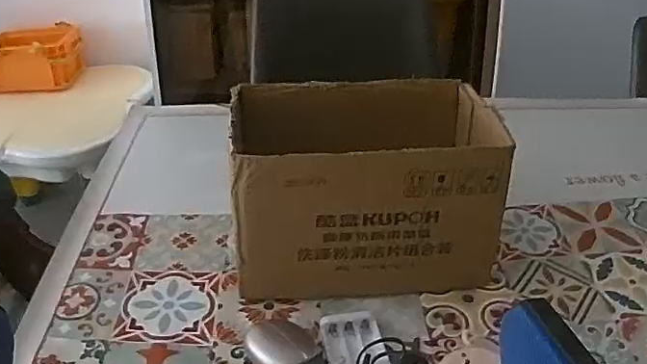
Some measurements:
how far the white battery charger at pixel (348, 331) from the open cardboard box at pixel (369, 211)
0.104 m.
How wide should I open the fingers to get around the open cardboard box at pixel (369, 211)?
0.227 m.
